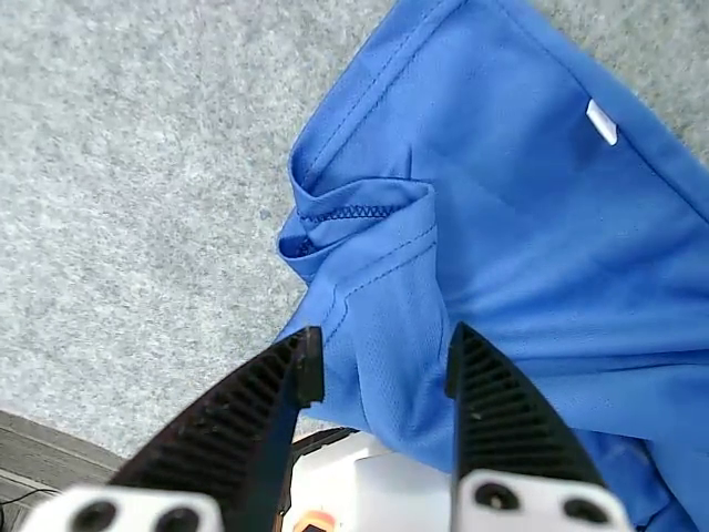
Is the surface at column 188, row 261 less than 46 centimeters out from the lens? True or false? -> True
How far from the camera would you say the surface at column 21, row 89 is in centimeters? Just the number. -> 18.6
What's the distance from my viewpoint to the surface at column 173, row 498 in centimeters? Just the number. -> 7.3
need distance the surface at column 238, row 130 to the surface at column 188, row 261
(in centimeters) Just the number. -> 6.1
